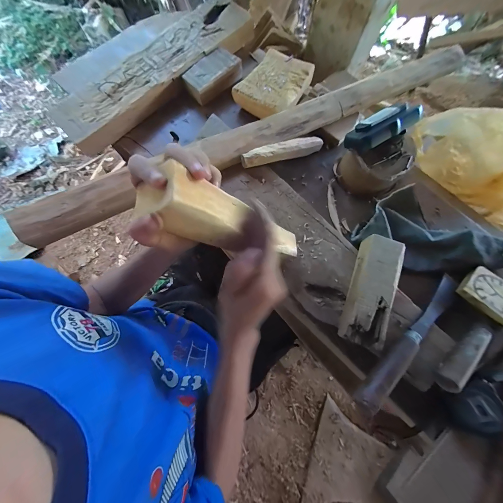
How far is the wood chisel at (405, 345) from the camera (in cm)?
31.2
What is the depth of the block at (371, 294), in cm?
31.7
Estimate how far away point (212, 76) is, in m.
0.434
